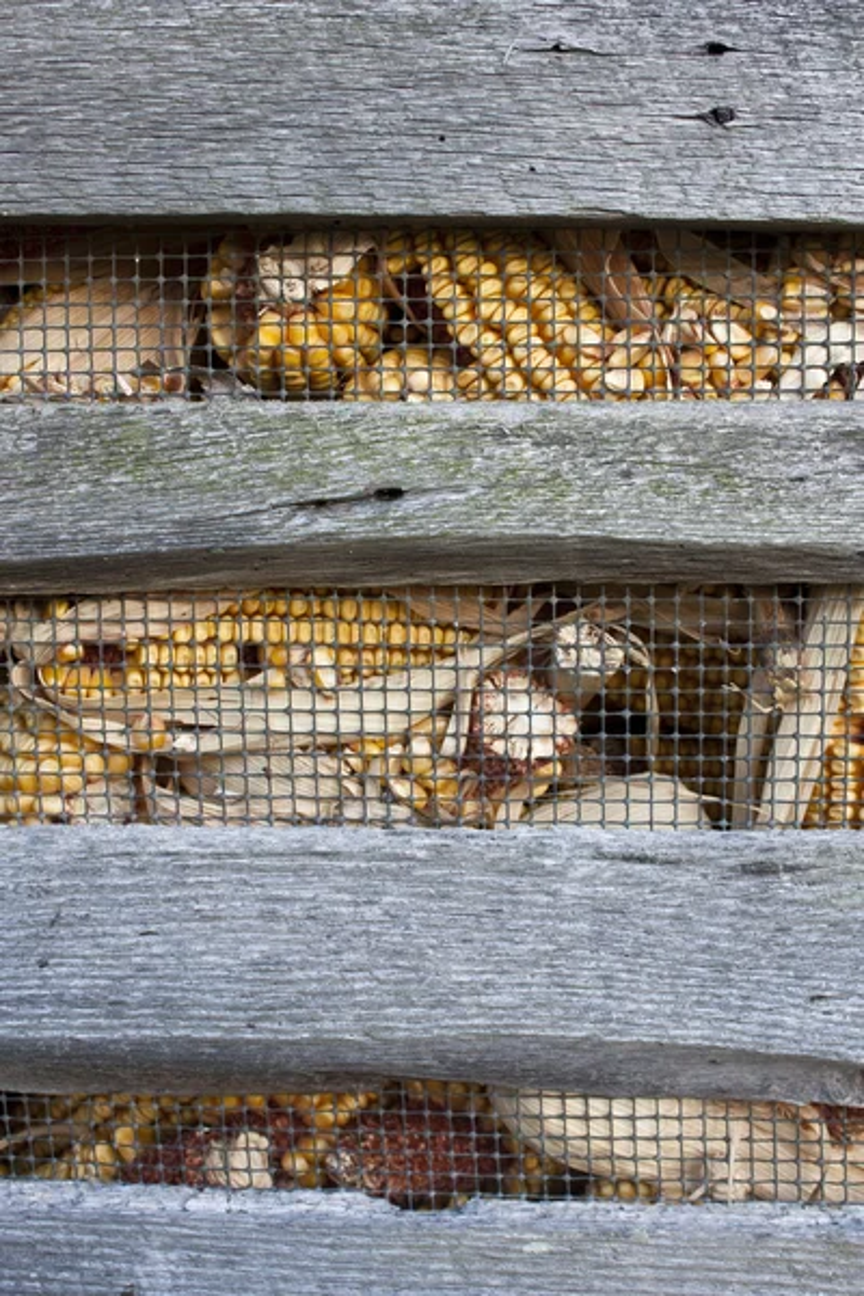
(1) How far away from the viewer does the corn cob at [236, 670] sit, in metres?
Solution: The depth is 0.596 m.
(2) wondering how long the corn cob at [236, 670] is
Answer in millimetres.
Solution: I'd put the corn cob at [236, 670] at 155 mm.
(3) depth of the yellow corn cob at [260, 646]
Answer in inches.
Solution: Looks like 23.6 in.
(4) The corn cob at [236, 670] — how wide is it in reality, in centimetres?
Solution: Maybe 5.1 cm.
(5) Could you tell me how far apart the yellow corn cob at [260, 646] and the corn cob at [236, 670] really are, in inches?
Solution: ~0.5 in
